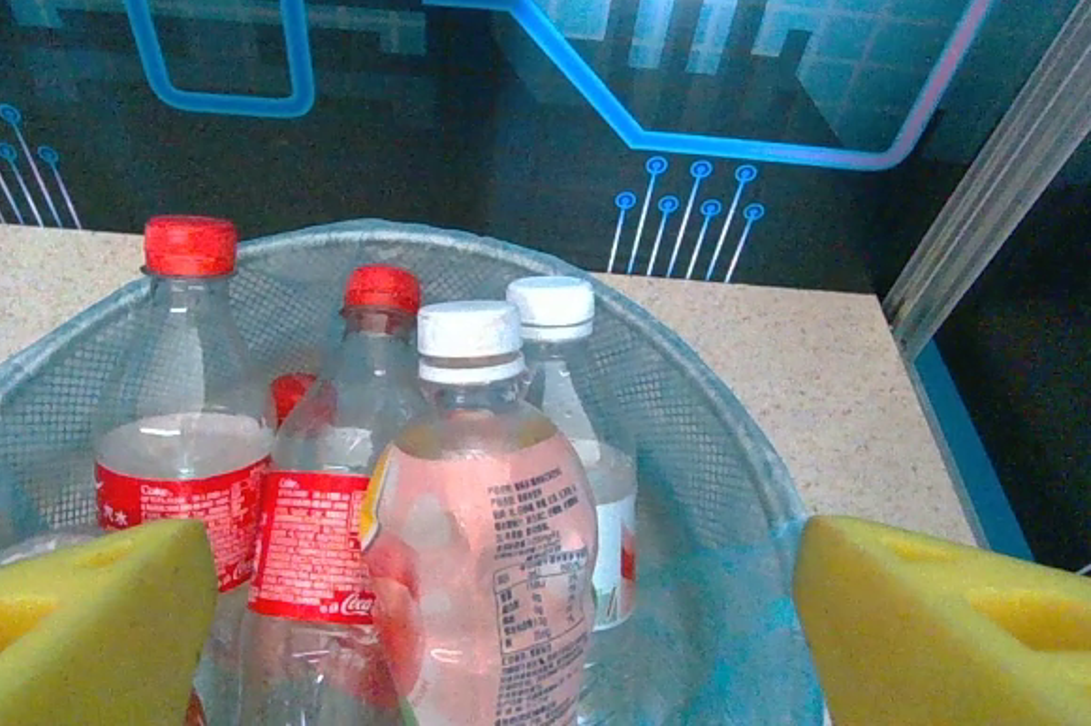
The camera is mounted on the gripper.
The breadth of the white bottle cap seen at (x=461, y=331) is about 2.8cm.
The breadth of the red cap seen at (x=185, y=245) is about 2.1cm.
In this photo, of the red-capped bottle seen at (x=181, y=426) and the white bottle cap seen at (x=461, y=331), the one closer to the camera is the white bottle cap.
